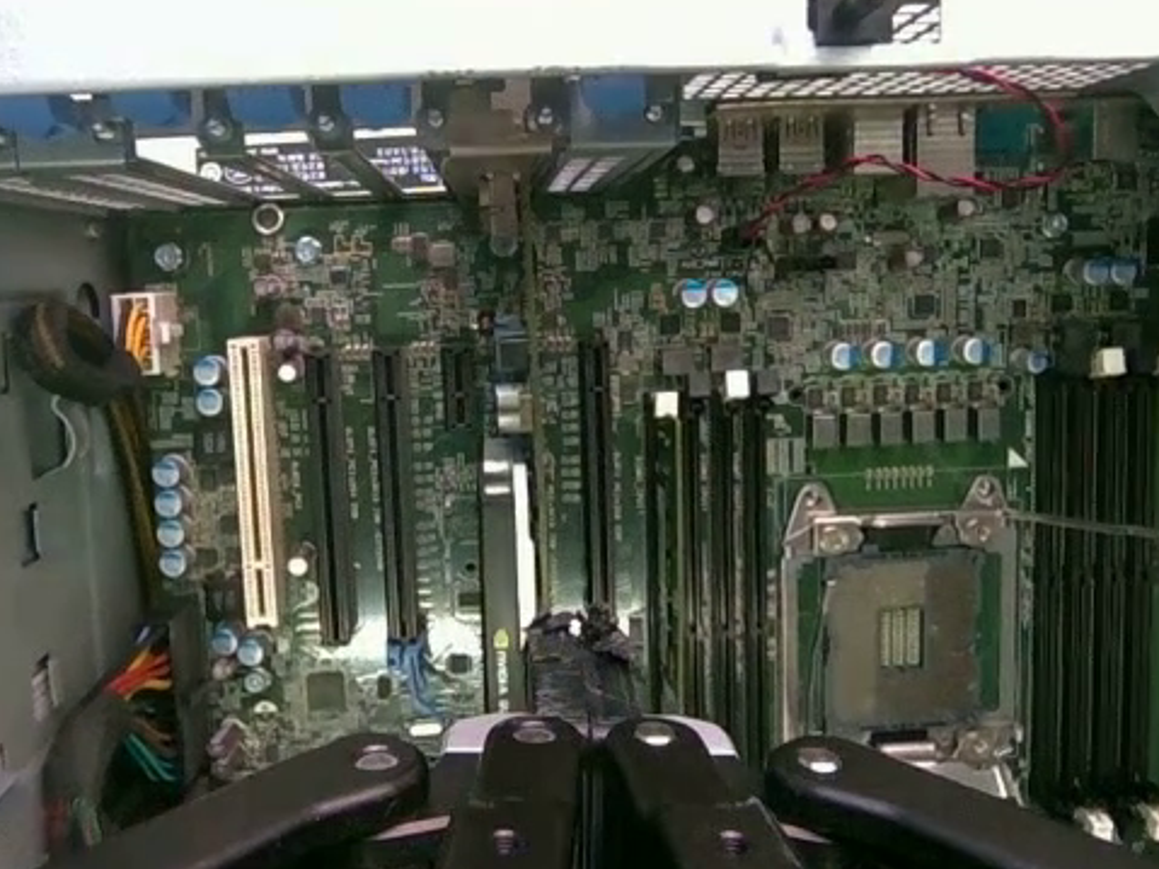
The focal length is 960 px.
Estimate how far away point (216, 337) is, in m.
0.287
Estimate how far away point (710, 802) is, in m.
0.093
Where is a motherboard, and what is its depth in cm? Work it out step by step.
Position in the image: (756, 451)
Edges: (158, 456), (1082, 456)
Size in pixels = 1082 - 158 = 924 px
Actual size: about 28.7 cm
Depth = focal length * actual size / size in pixels = 960 * 28.7 / 924 = 29.8 cm
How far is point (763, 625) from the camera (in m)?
0.299
